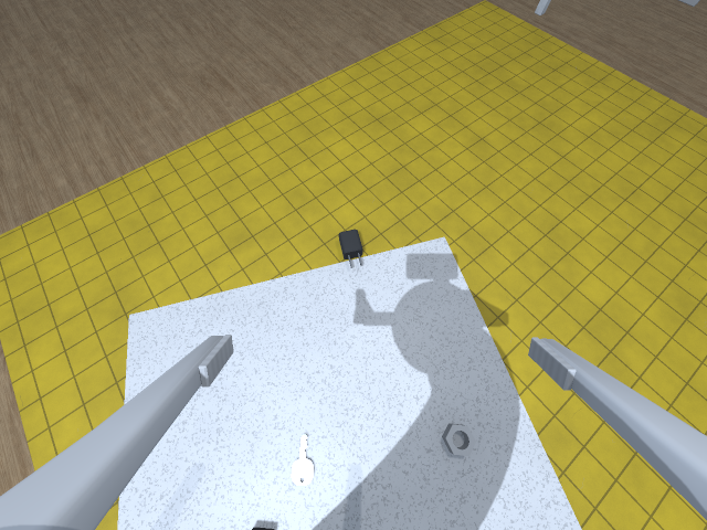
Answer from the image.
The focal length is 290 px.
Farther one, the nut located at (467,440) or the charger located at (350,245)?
charger
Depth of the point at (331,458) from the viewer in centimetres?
28.5
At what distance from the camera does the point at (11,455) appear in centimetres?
89.0
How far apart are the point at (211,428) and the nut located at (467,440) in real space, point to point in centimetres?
26.1
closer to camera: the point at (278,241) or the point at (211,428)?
point at (211,428)
